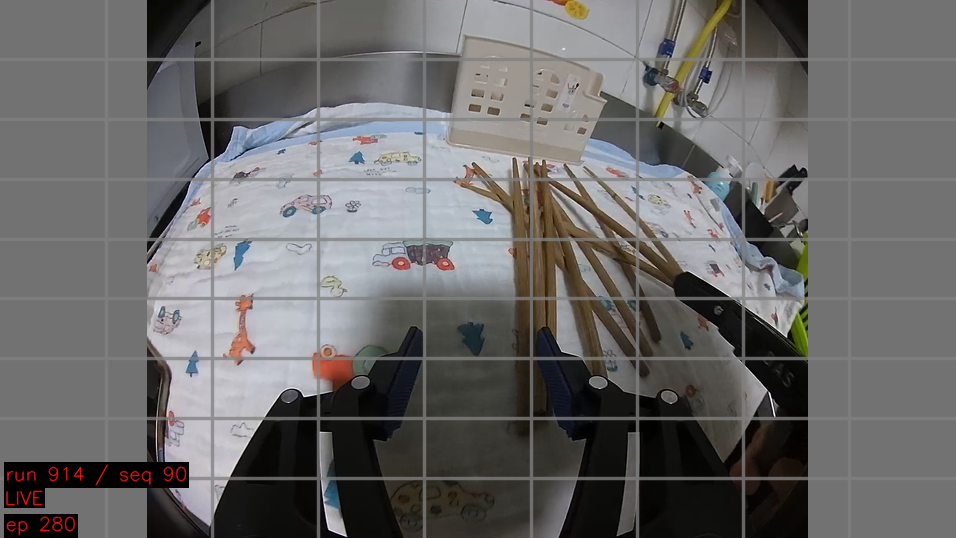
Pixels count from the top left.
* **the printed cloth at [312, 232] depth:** 16.2 centimeters.
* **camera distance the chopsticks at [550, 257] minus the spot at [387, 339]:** 5.3 centimeters.
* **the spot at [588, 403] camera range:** 6.6 centimeters.
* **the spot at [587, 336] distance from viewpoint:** 14.8 centimeters.
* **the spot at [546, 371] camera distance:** 9.3 centimeters.
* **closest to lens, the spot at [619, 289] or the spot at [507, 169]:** The spot at [619, 289].
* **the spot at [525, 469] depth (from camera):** 9.4 centimeters.
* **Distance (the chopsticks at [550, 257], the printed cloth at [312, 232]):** 18.0 centimeters.
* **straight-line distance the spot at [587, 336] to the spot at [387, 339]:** 12.0 centimeters.
